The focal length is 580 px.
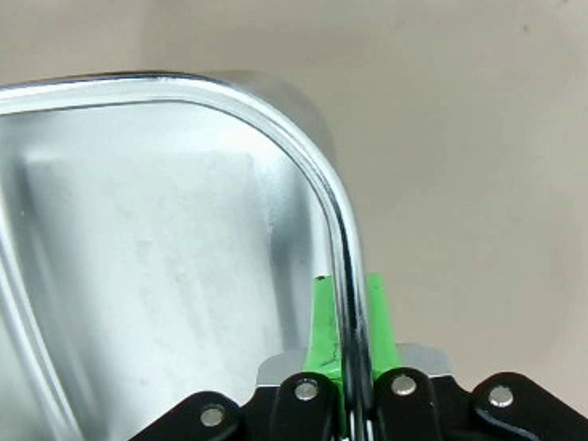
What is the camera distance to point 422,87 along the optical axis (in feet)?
0.98

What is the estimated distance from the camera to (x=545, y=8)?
269mm

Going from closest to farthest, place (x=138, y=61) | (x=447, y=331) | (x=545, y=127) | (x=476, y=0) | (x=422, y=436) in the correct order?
(x=422, y=436) < (x=476, y=0) < (x=545, y=127) < (x=138, y=61) < (x=447, y=331)

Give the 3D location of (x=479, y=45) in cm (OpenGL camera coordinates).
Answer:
(9.7, 9.1, -28.3)

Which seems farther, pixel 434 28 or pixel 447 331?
pixel 447 331

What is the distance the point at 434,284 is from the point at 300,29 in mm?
170

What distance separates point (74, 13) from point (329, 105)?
0.16 m

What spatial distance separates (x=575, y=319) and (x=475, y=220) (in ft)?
0.33

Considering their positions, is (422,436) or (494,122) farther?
(494,122)

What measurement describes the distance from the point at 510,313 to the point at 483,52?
164 mm

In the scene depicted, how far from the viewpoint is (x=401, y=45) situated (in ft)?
0.95

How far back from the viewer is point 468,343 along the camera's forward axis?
0.36 m

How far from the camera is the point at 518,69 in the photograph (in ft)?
0.94

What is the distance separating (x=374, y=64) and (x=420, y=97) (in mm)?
30

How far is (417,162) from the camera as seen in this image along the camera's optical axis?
31.6 cm

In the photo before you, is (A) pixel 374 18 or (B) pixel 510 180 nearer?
(A) pixel 374 18

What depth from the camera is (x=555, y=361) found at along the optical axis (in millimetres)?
356

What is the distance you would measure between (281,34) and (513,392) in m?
0.24

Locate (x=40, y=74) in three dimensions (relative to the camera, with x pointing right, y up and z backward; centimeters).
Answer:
(-15.8, 8.7, -32.9)

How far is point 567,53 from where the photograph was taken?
0.907ft

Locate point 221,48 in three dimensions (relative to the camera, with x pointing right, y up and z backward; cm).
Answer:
(-4.0, 9.3, -30.6)

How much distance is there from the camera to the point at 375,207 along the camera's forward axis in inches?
13.00

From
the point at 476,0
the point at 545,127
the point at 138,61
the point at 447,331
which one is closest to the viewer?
the point at 476,0
